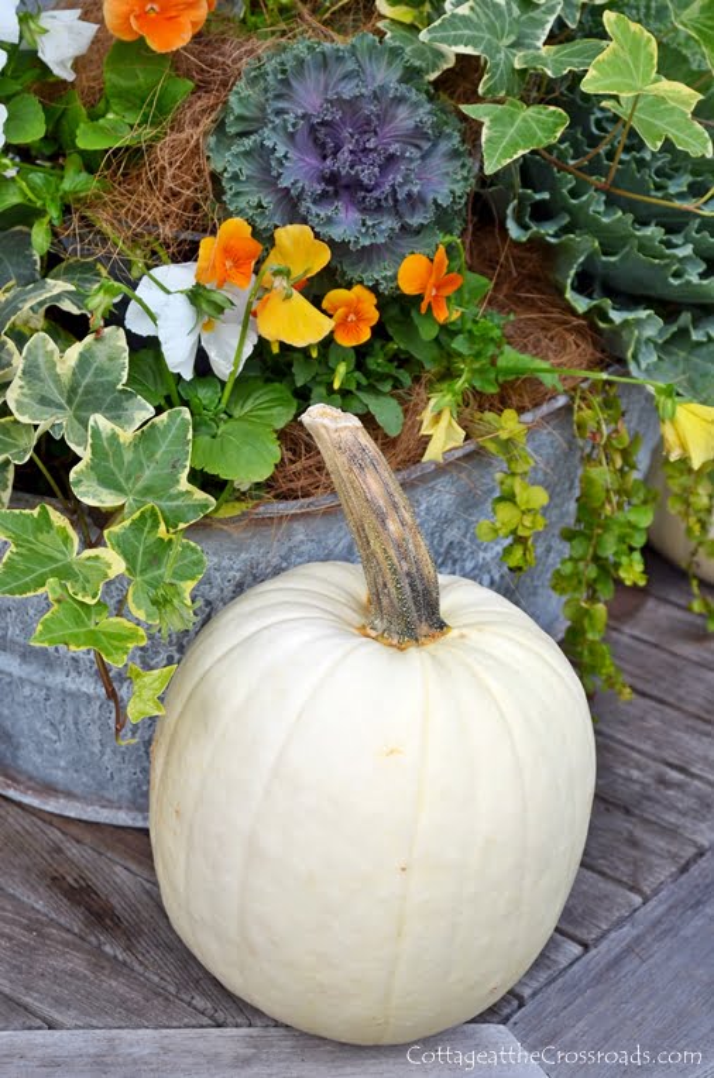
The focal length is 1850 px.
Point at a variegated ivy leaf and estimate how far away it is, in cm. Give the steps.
Pixel: (76, 385)
Edge pixels: (11, 385), (153, 408)
Size in pixels = √((153 − 11)² + (408 − 385)²) = 144 px
Actual size ≈ 6.1 cm
Distance = focal length × actual size / size in pixels = 1850 × 6.1 / 144 = 78.4 cm
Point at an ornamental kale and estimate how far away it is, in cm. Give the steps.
Pixel: (343, 153)
Edge pixels: (233, 91), (462, 217)
Size in pixels = √((462 − 233)² + (217 − 91)²) = 261 px
Actual size ≈ 11.9 cm
Distance = focal length × actual size / size in pixels = 1850 × 11.9 / 261 = 84.3 cm
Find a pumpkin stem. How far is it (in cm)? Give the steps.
Pixel: (381, 532)
Edge pixels: (328, 405), (424, 642)
Size in pixels = √((424 − 328)² + (642 − 405)²) = 256 px
Actual size ≈ 10.8 cm
Distance = focal length × actual size / size in pixels = 1850 × 10.8 / 256 = 78.0 cm
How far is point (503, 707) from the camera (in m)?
0.763
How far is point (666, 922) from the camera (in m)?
0.868
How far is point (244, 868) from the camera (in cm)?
75.6
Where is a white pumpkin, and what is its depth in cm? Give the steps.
Pixel: (371, 783)
Edge pixels: (360, 428), (360, 1043)
Size in pixels = 1043 − 428 = 615 px
Actual size ≈ 25.3 cm
Distance = focal length × actual size / size in pixels = 1850 × 25.3 / 615 = 76.1 cm
